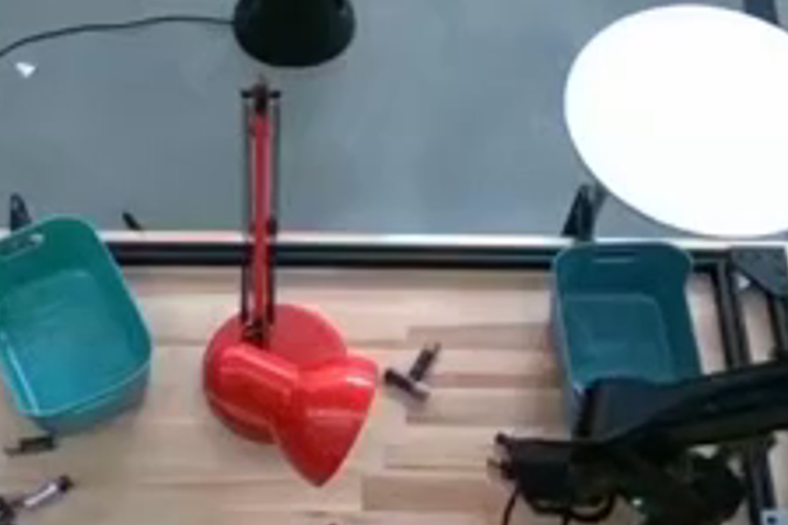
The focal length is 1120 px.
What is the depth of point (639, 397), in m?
0.825
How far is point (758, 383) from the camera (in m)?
0.747
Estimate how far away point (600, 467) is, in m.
0.840
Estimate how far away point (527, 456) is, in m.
0.941
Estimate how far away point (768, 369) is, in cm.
74.6
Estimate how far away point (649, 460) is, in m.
0.831
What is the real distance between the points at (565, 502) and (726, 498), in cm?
15.6
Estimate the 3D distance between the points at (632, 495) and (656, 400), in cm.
10.3
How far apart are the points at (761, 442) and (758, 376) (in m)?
0.217
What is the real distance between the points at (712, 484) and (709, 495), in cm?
2.3
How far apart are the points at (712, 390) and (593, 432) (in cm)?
9.5
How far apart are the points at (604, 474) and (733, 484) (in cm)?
19.9
